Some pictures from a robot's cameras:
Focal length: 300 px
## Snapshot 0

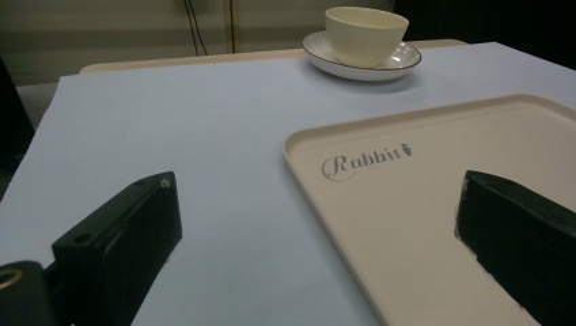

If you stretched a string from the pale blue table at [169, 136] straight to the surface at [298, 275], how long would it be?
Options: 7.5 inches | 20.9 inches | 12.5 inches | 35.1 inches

7.5 inches

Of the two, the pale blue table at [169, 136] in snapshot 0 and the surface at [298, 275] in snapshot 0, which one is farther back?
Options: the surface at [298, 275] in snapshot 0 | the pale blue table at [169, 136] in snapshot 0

the pale blue table at [169, 136] in snapshot 0

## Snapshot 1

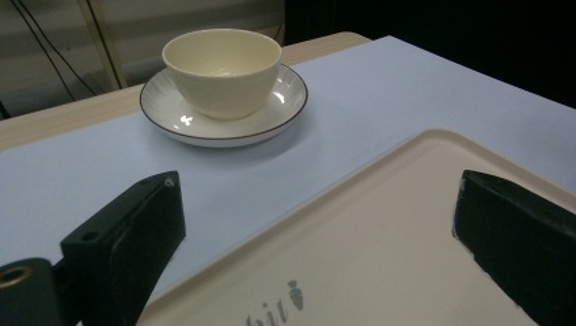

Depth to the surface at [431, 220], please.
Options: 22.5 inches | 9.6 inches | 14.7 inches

9.6 inches

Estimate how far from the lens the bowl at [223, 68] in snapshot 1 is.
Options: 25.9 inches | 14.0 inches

14.0 inches

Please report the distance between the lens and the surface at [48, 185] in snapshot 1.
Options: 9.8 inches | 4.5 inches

9.8 inches

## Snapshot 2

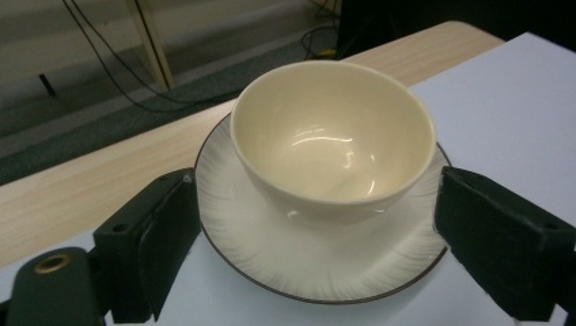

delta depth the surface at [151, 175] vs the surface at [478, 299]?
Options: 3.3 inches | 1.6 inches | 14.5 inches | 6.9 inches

3.3 inches

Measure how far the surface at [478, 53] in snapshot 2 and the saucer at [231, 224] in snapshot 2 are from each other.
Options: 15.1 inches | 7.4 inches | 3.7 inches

15.1 inches

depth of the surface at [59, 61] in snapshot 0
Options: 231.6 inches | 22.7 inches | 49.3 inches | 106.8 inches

49.3 inches

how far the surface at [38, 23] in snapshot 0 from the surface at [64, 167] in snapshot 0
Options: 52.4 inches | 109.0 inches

52.4 inches

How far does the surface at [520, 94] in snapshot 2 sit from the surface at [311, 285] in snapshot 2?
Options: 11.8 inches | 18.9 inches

11.8 inches

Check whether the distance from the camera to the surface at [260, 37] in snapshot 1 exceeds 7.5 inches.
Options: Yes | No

Yes

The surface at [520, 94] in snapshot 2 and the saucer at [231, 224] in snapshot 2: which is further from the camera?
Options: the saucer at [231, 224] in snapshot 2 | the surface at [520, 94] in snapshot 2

the surface at [520, 94] in snapshot 2

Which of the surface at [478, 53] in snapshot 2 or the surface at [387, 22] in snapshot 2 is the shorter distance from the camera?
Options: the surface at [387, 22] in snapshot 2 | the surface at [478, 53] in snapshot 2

the surface at [478, 53] in snapshot 2

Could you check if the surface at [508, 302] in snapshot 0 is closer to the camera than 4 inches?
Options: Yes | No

No

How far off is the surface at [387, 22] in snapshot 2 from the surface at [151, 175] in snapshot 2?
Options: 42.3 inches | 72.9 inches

42.3 inches

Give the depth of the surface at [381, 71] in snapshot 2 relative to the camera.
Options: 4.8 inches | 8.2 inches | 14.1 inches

14.1 inches

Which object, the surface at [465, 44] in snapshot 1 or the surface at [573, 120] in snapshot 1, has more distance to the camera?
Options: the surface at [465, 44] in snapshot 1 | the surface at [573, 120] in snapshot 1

the surface at [465, 44] in snapshot 1

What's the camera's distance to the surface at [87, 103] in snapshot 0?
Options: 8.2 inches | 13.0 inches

13.0 inches

